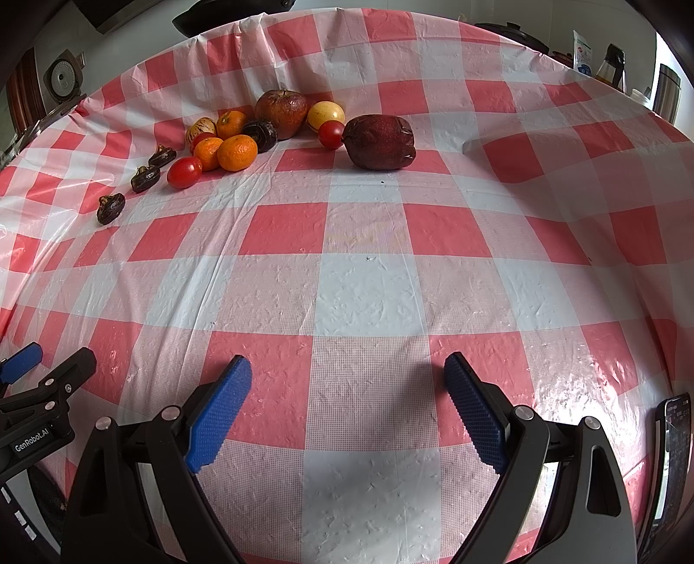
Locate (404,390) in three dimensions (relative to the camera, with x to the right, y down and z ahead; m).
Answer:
(0.026, 0.047, 0.112)

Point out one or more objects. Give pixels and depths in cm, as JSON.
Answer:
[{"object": "small tomato", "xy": [331, 134], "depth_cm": 24.0}, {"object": "apple", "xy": [281, 113], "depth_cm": 24.4}, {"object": "covered table", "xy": [369, 295], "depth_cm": 14.4}, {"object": "wrinkled fruit", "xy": [380, 141], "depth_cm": 19.7}]

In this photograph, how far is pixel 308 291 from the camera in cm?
14.7

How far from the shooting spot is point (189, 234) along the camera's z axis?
0.182m

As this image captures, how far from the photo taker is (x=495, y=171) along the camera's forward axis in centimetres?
23.5

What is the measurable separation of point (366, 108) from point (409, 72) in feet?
0.244

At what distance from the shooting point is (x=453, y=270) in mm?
154

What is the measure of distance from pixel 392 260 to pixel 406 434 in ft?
0.325

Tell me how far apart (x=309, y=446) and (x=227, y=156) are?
0.251 m

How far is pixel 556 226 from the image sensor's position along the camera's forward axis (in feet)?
0.610

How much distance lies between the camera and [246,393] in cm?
10.7

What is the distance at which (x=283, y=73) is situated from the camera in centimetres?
24.2

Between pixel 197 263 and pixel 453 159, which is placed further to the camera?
pixel 453 159

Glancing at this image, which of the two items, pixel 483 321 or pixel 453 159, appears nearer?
pixel 483 321

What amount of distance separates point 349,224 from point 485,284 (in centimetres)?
9.8

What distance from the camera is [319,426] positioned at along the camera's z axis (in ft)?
0.339

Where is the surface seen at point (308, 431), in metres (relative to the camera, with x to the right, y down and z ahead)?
(-0.017, 0.062, 0.102)

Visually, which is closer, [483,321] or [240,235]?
[483,321]
